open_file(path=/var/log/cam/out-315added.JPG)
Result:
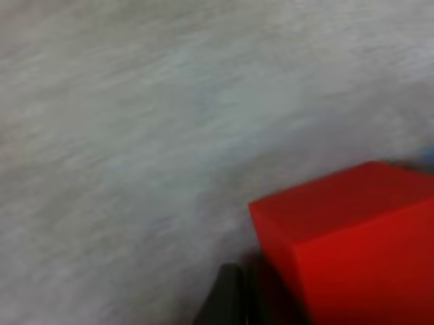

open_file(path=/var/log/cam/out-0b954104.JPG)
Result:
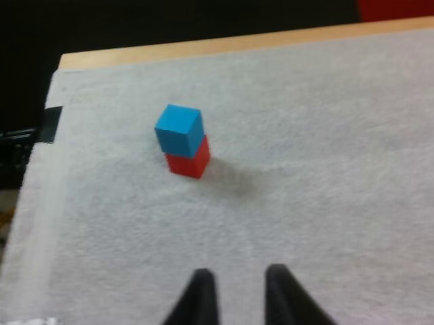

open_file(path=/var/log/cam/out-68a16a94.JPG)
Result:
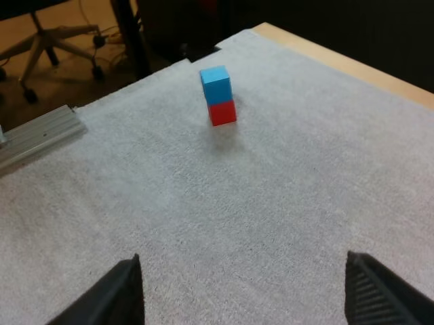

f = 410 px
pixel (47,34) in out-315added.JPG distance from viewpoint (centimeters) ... 10.7
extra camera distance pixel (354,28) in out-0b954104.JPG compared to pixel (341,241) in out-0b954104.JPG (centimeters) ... 23.9
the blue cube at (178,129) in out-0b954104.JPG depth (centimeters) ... 43.0
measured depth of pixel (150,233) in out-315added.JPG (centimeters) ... 11.8
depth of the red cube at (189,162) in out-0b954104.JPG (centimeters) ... 46.4
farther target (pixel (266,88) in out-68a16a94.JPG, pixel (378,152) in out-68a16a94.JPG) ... pixel (266,88) in out-68a16a94.JPG
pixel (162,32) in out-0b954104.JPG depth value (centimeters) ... 93.2
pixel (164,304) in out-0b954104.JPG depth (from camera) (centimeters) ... 39.2
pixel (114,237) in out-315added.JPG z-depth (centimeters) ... 11.6
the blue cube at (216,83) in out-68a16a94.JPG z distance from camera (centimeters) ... 59.5
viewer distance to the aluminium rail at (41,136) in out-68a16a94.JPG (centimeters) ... 66.7
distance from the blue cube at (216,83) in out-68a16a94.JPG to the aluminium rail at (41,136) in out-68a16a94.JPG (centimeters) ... 30.0
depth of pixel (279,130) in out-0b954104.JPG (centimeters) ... 52.8
